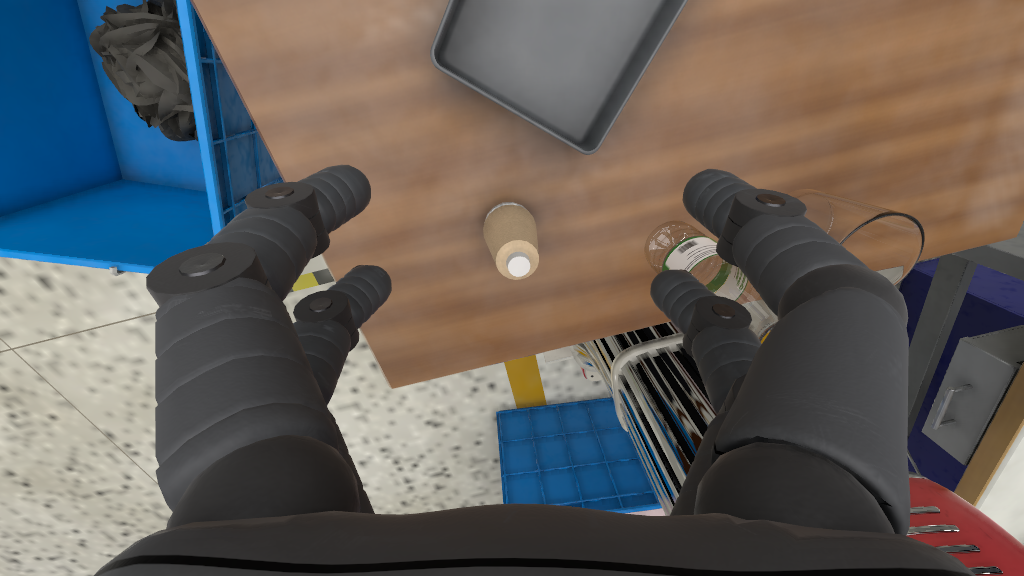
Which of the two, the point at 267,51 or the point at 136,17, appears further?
the point at 136,17

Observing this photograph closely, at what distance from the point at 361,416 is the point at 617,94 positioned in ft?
4.781

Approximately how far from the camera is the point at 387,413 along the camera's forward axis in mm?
1466

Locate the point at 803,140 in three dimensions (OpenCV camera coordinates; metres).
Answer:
(0.265, -0.134, 0.360)

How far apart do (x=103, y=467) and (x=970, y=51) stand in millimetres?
2368

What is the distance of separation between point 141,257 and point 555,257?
0.771m

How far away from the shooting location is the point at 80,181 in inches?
34.72

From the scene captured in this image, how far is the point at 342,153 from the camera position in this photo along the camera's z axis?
1.079 feet

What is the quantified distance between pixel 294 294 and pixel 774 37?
126.1cm

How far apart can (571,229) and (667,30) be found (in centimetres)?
17.0

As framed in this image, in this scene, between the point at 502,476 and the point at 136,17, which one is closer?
the point at 136,17

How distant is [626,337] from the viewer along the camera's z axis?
0.759 m

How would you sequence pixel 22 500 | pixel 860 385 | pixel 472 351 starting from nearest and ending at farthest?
pixel 860 385
pixel 472 351
pixel 22 500

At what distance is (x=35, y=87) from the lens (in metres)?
0.766

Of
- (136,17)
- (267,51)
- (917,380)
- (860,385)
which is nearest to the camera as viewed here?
(860,385)

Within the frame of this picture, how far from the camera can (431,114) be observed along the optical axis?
321 mm

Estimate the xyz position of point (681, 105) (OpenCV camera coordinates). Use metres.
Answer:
(0.144, -0.155, 0.336)

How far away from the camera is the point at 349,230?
0.360 m

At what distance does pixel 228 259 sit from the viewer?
2.95 inches

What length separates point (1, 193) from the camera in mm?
731

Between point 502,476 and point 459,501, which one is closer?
point 502,476

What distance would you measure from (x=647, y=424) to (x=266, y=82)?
637 mm

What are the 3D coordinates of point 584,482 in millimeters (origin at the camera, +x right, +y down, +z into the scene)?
(225, 603, 1228)
